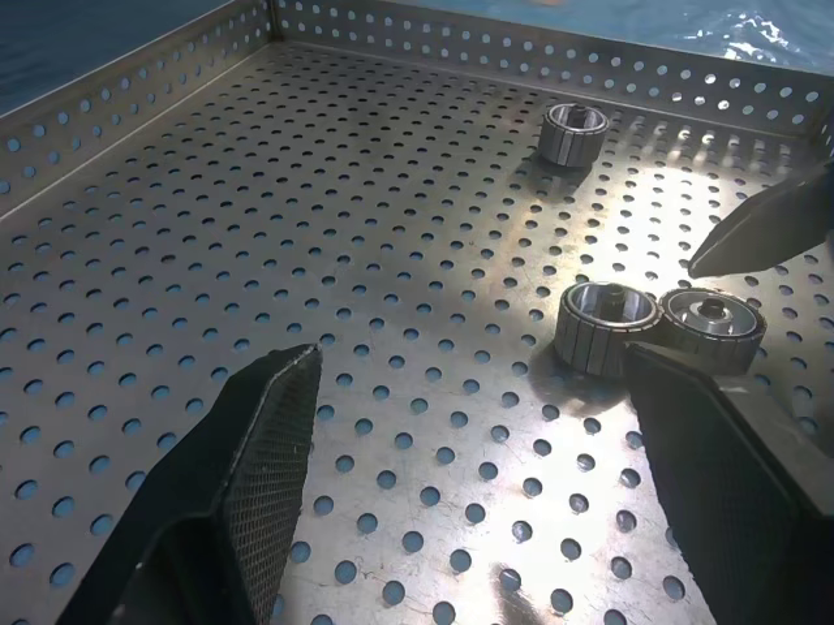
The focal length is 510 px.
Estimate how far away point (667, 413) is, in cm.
8.4
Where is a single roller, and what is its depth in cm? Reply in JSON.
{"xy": [576, 133], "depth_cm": 27.6}
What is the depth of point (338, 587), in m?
0.14
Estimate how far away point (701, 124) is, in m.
0.34
